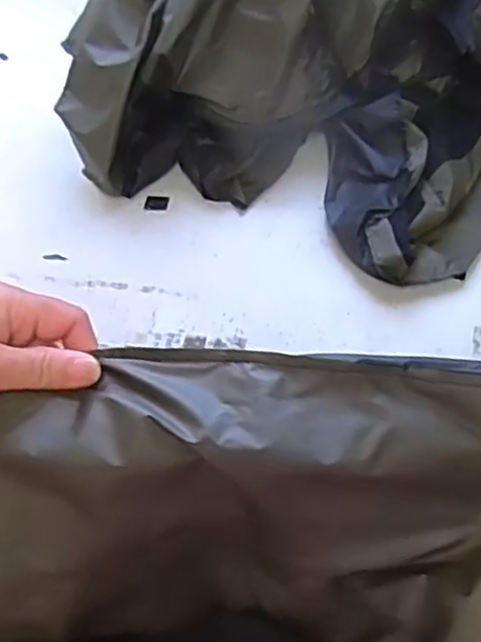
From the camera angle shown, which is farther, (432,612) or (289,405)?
(432,612)

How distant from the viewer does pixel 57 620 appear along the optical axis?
384 millimetres

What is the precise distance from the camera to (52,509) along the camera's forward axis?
13.61 inches

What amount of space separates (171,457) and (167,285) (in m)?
0.23

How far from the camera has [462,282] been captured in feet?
1.65

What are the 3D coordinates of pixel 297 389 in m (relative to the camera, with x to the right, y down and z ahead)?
(0.029, 0.035, 0.343)

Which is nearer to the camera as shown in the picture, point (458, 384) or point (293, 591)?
point (458, 384)

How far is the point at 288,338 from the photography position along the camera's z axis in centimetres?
50.8

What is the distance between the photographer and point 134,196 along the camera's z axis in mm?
583

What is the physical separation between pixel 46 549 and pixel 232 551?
0.344 feet

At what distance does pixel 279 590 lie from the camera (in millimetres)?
412

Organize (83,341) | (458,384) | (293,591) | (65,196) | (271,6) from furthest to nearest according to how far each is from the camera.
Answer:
(65,196), (271,6), (293,591), (83,341), (458,384)

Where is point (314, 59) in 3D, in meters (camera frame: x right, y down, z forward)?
(0.061, -0.212, 0.550)

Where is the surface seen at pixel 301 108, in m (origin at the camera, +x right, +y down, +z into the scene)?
(0.050, -0.170, 0.544)

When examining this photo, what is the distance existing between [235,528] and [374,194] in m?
0.29

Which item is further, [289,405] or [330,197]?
[330,197]

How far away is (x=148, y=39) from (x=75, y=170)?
141 mm

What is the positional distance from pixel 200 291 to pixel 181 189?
0.10 metres

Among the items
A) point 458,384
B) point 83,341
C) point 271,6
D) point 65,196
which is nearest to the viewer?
point 458,384

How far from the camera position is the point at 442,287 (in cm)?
50.3

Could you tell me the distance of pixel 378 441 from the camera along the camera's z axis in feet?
1.07

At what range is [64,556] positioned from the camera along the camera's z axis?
1.159ft

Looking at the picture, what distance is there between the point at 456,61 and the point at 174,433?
42.2 centimetres
